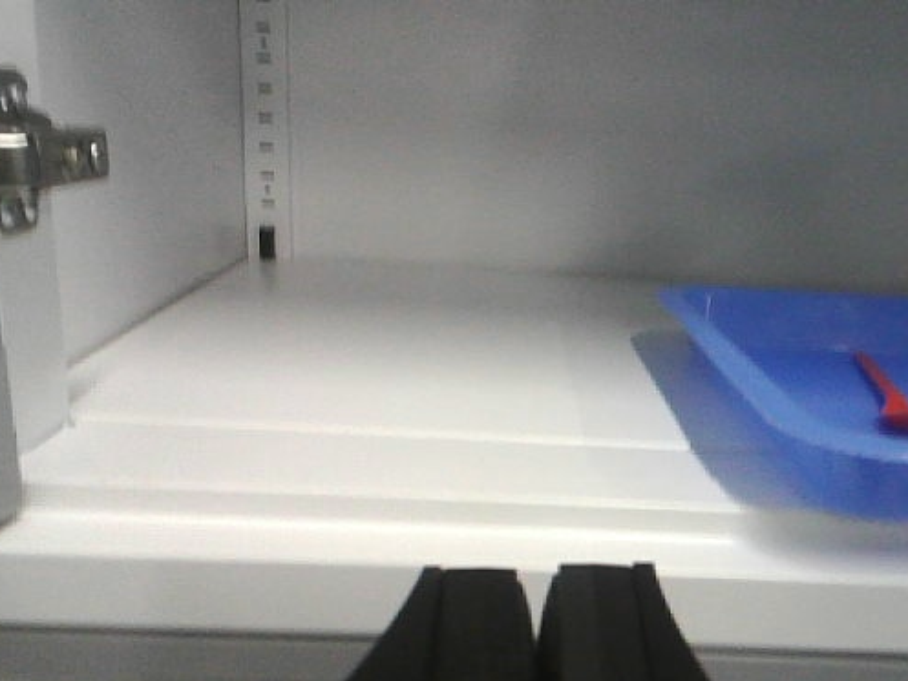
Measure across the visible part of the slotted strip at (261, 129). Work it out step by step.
Real size ≈ 3.0 cm
Edge pixels: (244, 130), (289, 129)
Size in the image = sqrt((289 - 244)^2 + (130 - 129)^2) = 45 px
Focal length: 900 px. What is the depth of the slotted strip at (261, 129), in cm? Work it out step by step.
Distance = focal length * real size / size in the image = 900 * 3.0 / 45 = 60.0 cm
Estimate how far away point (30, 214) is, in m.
0.27
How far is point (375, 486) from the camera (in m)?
0.28
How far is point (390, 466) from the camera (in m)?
0.29
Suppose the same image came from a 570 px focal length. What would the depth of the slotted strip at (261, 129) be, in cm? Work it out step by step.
Distance = focal length * real size / size in the image = 570 * 3.0 / 45 = 38.0 cm
